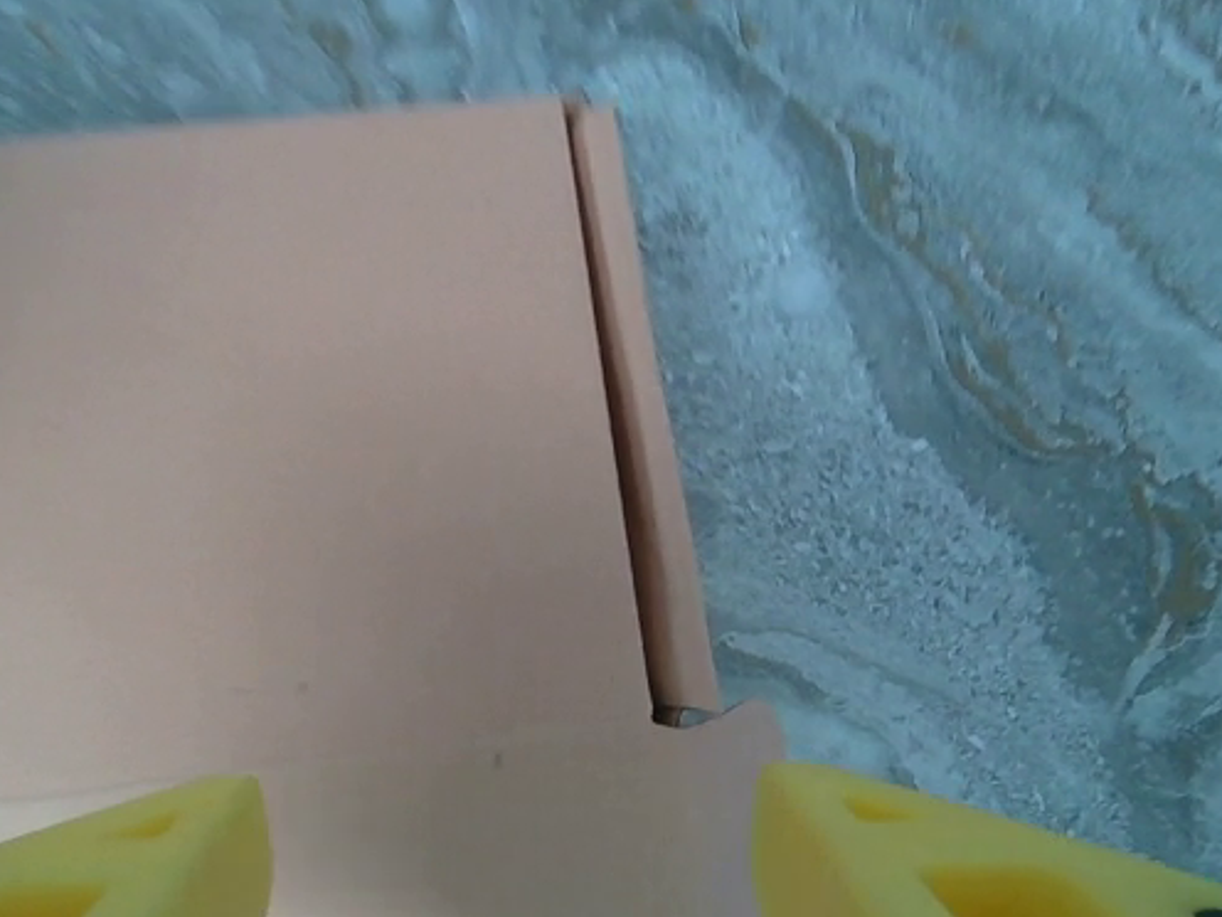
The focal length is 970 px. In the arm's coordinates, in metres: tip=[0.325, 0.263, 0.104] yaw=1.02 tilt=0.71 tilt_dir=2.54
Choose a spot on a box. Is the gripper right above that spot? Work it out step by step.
Box: pixel (146, 459)
Where the gripper would land: (485, 767)
Offset right in the image ≈ -0.046 m
Offset up in the image ≈ 0.043 m
Image right, in the arm's axes = (cos(yaw), sin(yaw)) = (cos(1.02), sin(1.02)) = (0.523, 0.852)
Image up, in the arm's axes = (-sin(yaw), cos(yaw)) = (-0.852, 0.523)
Move = offset right × image right + offset up × image up = -0.046 × (0.523, 0.852) + 0.043 × (-0.852, 0.523) = (-0.061, -0.017) m
Goal = tip + move = (0.325, 0.263) + (-0.061, -0.017) = (0.264, 0.246) m
Distance to move = √((-0.061)² + (-0.017)²) = 0.063 m
Lined up (within 0.02 m)? 0.063 ≥ 0.02, so no
